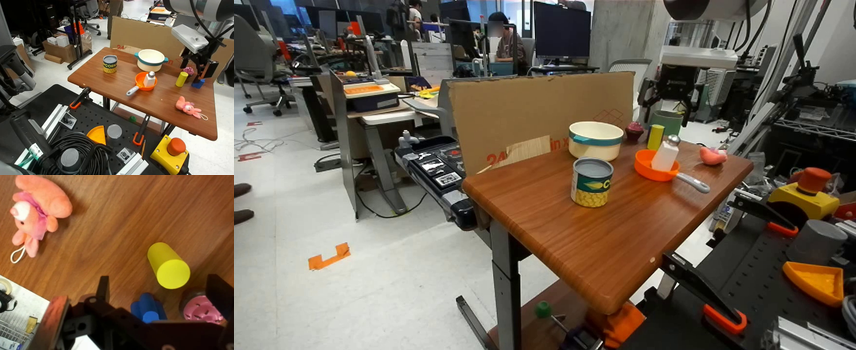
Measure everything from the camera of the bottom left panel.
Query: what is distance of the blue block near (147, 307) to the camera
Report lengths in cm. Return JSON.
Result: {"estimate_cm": 20.8}
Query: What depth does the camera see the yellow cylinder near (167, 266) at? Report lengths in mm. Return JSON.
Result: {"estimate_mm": 150}
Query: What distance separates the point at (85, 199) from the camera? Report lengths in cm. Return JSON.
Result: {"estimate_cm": 19.8}
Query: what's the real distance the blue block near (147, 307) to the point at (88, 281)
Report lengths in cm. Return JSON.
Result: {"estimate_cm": 8.3}
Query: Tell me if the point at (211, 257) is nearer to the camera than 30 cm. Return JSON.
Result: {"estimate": true}
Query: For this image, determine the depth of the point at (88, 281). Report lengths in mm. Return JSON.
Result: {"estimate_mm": 236}
